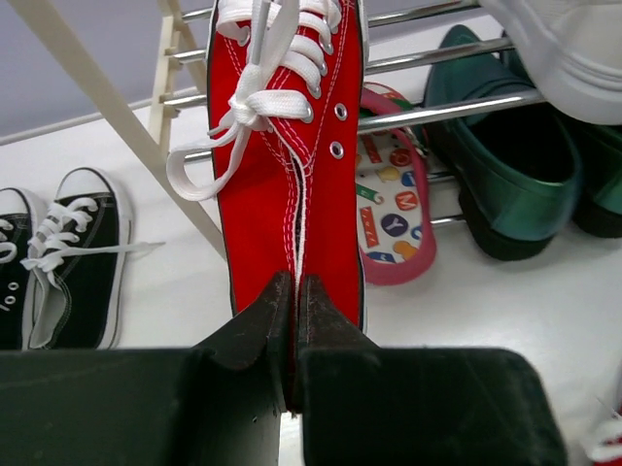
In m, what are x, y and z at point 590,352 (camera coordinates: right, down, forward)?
(0.256, 0.106, 0.348)

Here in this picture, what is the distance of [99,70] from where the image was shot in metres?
0.201

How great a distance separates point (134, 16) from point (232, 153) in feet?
1.529

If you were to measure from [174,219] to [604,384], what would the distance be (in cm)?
48.2

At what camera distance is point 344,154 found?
0.546ft

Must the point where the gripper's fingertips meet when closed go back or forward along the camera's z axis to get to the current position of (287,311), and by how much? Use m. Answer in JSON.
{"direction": "back", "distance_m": 0.042}

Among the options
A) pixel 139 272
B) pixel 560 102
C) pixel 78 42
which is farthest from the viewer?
pixel 139 272

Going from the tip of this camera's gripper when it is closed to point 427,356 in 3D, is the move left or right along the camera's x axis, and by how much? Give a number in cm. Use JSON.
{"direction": "right", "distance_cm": 1.6}

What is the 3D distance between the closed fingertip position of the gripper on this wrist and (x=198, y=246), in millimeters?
333

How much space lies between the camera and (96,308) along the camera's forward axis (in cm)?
39.4

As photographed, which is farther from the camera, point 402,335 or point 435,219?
point 435,219

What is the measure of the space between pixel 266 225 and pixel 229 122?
0.043m

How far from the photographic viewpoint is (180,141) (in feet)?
1.773

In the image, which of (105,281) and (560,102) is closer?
(560,102)

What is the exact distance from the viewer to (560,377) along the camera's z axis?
342 mm

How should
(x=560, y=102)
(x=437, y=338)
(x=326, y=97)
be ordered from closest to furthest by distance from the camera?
(x=326, y=97)
(x=560, y=102)
(x=437, y=338)

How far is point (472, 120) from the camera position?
359mm

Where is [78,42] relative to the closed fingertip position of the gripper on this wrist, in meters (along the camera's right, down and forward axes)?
(-0.111, -0.113, 0.037)

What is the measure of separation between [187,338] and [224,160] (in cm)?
29.6

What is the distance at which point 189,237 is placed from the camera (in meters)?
0.462

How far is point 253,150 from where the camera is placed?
158mm

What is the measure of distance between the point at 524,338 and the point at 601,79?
240 mm

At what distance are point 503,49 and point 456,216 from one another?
0.173 metres

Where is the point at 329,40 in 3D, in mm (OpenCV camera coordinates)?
(7, -88, 168)

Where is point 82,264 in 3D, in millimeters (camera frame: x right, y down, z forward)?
(-249, 28, 405)

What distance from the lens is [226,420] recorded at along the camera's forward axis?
52 millimetres
